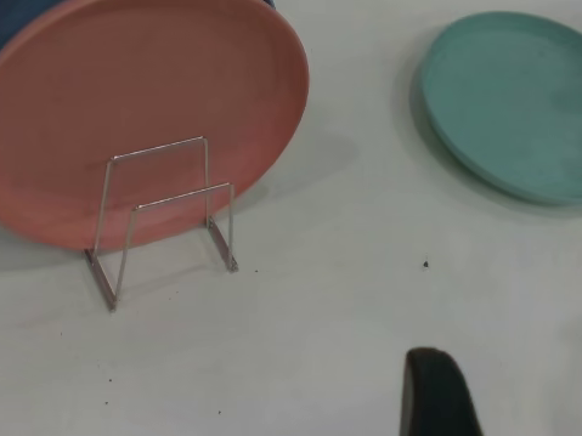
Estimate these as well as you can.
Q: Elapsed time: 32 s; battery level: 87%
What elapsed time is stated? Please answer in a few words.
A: 32 s
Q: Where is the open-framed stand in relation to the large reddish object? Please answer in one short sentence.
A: The stand is next to the large reddish object.
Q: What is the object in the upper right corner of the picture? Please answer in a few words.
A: A teal plate
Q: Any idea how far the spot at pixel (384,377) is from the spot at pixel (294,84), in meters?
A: I get 0.192 metres.
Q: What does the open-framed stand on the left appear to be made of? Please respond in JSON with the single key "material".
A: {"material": "metal"}
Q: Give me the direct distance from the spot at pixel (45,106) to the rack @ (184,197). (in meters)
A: Approximately 0.121 metres.
